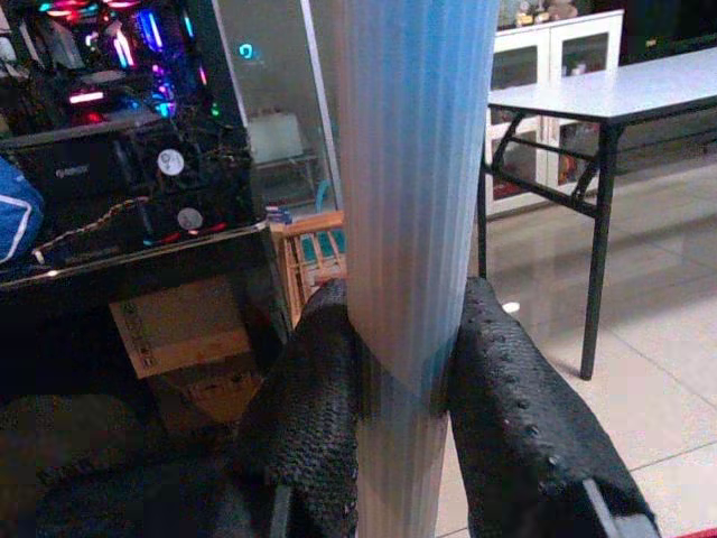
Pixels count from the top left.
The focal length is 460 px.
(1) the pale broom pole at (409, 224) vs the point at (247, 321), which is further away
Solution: The point at (247, 321)
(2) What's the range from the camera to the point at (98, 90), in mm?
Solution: 1170mm
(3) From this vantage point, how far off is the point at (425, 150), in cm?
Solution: 6.5cm
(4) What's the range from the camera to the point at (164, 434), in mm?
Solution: 960mm
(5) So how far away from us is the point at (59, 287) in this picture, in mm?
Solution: 641mm
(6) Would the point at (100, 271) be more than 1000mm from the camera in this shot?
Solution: Nope
